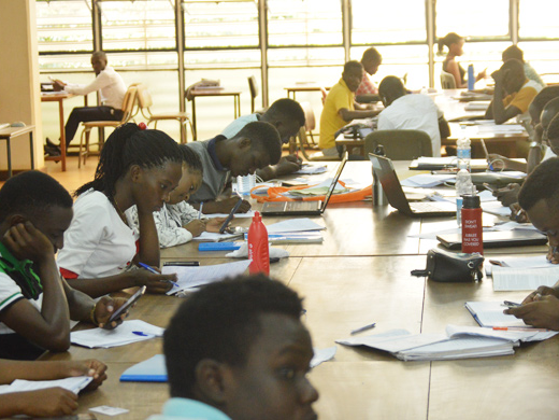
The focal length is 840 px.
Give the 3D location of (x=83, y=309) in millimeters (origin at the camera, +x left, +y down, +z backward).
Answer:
(529, 268, -2286)

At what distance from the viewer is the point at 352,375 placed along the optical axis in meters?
1.78

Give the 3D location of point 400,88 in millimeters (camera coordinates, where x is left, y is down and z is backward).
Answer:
(-1048, -1048, -7286)

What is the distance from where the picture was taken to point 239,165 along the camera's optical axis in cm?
410

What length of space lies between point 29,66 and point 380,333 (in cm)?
734

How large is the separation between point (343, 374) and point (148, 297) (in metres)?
0.83

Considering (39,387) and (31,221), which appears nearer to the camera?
(39,387)

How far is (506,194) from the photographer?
3.64 meters

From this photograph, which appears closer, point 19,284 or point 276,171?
point 19,284

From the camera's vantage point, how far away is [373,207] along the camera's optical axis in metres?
3.86

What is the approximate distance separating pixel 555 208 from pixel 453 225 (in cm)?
123

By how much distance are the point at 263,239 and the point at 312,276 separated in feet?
0.73

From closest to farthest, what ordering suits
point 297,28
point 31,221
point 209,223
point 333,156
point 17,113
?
point 31,221
point 209,223
point 333,156
point 17,113
point 297,28

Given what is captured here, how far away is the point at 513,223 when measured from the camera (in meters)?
3.26

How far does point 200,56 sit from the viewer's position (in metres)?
11.5

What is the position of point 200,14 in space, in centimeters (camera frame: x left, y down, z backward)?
(106, -263, -1140)

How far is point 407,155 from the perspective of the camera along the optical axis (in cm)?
555

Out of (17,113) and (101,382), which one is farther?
(17,113)

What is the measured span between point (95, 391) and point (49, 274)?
518 millimetres

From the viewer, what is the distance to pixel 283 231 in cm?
332

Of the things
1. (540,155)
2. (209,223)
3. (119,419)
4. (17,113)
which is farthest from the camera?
(17,113)

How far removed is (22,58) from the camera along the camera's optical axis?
28.2 feet

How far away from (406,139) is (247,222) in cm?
226
